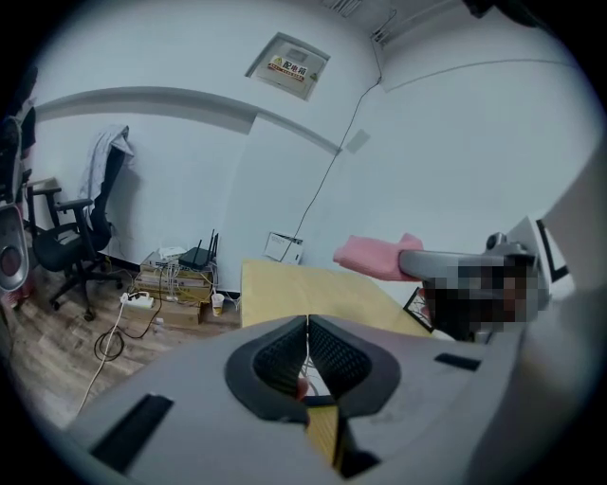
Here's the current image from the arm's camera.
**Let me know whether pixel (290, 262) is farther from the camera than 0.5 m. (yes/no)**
Yes.

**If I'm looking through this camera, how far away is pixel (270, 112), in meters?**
Depth: 0.702 m.

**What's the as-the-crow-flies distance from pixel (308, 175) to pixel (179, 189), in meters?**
I get 0.929 m.

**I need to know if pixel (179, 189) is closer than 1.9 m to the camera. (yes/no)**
Yes.

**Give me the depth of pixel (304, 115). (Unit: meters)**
That's 0.768 m.

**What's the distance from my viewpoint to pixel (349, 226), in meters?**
The camera is 0.877 m from pixel (349, 226).

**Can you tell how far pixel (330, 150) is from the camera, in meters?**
Pixel (330, 150) sits about 0.962 m away.

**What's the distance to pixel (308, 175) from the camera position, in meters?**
I'd say 0.985 m.

